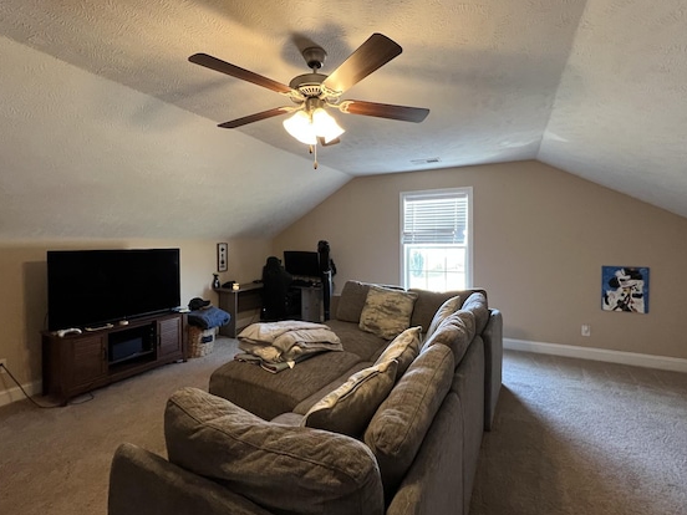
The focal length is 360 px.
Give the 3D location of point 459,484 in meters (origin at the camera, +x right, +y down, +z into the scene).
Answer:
(0.50, 0.98, 1.58)

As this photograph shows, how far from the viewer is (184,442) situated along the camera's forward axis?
1.11 meters

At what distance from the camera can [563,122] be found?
275 centimetres

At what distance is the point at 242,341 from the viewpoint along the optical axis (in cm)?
270

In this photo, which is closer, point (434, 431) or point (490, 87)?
point (434, 431)

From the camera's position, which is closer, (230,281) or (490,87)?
(490,87)

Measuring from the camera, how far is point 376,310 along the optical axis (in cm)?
352

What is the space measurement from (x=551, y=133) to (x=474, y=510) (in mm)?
2928

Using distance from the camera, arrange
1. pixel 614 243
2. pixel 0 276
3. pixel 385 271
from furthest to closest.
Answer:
1. pixel 385 271
2. pixel 614 243
3. pixel 0 276

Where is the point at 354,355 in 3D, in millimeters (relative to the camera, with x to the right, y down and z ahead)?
(84, 767, 2846)

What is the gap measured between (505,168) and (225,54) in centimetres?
366

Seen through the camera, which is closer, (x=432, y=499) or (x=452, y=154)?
(x=432, y=499)

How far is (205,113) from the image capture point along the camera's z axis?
277 cm

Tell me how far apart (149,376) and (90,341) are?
2.40 feet

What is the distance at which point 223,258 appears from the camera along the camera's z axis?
208 inches

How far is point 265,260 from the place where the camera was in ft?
20.2

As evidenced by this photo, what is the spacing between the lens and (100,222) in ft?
11.4

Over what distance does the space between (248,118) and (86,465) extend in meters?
2.39

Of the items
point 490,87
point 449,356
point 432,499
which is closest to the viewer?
point 432,499

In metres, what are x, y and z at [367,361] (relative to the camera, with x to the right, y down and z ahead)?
(0.20, 0.83, 2.90)

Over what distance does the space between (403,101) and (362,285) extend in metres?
2.01

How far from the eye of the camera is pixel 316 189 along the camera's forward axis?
517cm

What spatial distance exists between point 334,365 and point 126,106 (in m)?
2.33
